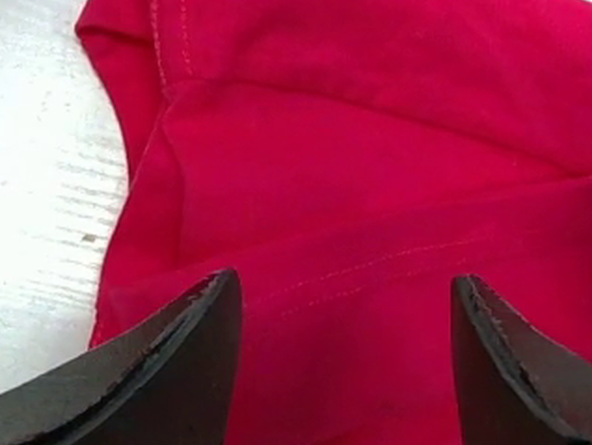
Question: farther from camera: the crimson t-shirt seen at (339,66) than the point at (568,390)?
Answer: yes

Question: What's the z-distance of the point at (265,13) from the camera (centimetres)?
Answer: Estimated at 21.3 cm.

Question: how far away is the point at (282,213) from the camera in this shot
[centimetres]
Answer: I'd say 21.6 cm.

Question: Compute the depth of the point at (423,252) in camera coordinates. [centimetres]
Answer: Looks like 23.0 cm.

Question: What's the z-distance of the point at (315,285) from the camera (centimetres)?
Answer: About 21.9 cm.

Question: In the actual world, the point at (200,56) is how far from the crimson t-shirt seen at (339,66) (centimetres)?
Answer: My estimate is 4.4 cm.

